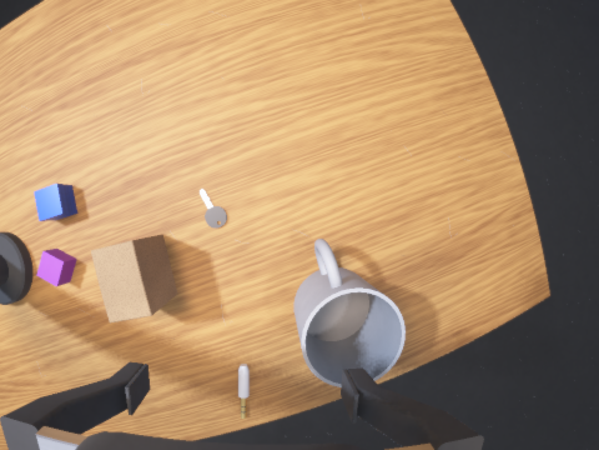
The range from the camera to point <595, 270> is 125.2 centimeters.
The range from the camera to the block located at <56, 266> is 32.5 centimeters.
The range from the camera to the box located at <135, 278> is 27.5 centimeters.
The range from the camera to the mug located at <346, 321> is 37.5 centimeters.
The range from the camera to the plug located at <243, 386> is 36.2 centimeters.
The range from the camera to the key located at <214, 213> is 36.2 centimeters.
